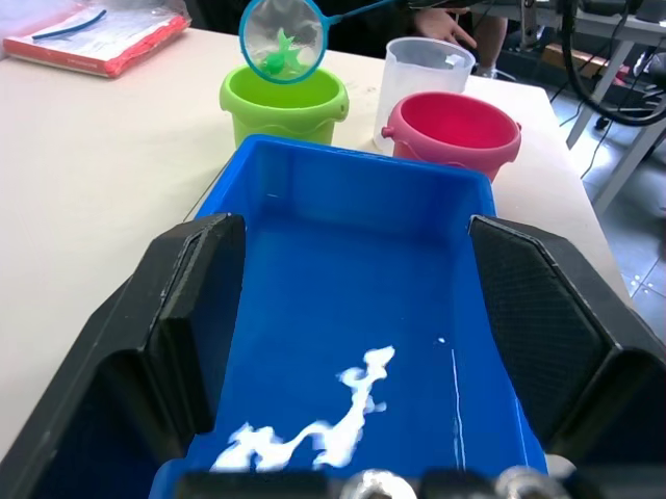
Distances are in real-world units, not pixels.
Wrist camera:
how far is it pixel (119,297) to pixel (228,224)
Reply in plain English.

Approximately 1.1 in.

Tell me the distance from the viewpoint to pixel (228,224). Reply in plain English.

It's about 3.2 in away.

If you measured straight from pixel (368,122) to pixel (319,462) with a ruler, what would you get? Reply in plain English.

Around 15.7 in.

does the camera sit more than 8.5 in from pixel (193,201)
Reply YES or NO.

YES

